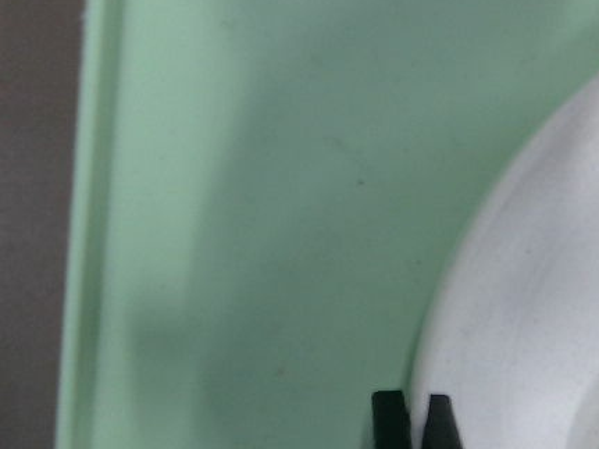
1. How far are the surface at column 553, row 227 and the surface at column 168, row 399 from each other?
~11.1 cm.
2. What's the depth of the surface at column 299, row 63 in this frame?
~16.4 cm.
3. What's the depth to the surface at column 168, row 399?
~17.1 cm.
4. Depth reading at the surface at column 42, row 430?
~16.4 cm.
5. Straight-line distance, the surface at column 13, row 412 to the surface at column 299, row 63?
~10.9 cm.
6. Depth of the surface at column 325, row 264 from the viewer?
~17.4 cm.
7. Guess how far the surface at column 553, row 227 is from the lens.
~17.0 cm.
